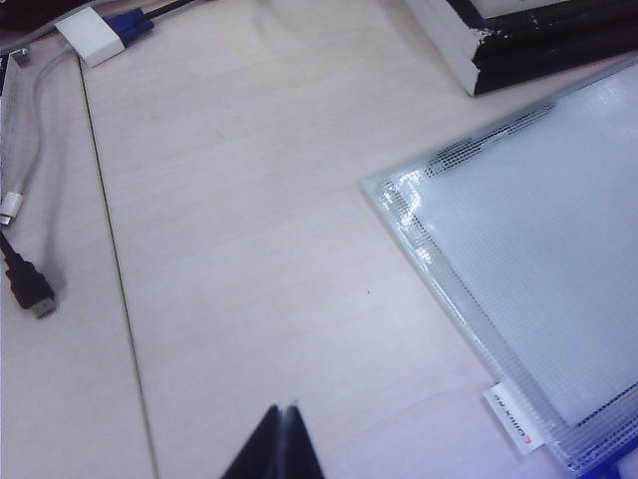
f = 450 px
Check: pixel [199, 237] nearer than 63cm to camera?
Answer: yes
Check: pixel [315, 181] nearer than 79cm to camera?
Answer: yes
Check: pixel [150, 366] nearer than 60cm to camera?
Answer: yes
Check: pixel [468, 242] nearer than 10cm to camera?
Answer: no
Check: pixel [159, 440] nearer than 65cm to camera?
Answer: yes
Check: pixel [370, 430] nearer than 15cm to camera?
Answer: no
